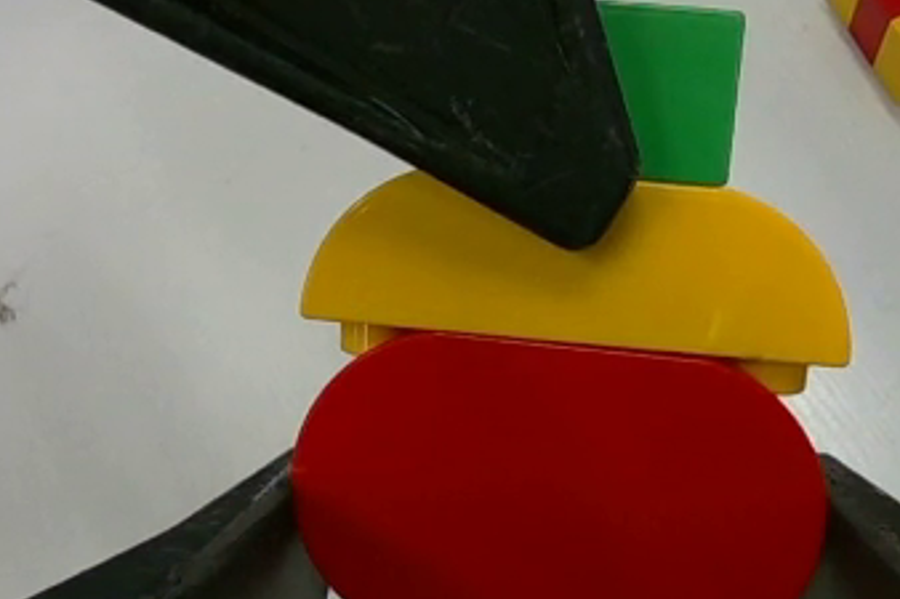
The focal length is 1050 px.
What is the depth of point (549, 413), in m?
0.121
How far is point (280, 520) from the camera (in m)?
0.121
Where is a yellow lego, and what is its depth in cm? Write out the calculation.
Pixel: (704, 275)
Endpoints: (320, 248), (842, 299)
Size in pixels = sqrt((842 - 320)^2 + (299 - 248)^2) = 524 px
Real size: about 6.1 cm
Distance from the camera = focal length * real size / size in pixels = 1050 * 6.1 / 524 = 12.2 cm
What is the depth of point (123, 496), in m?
0.369
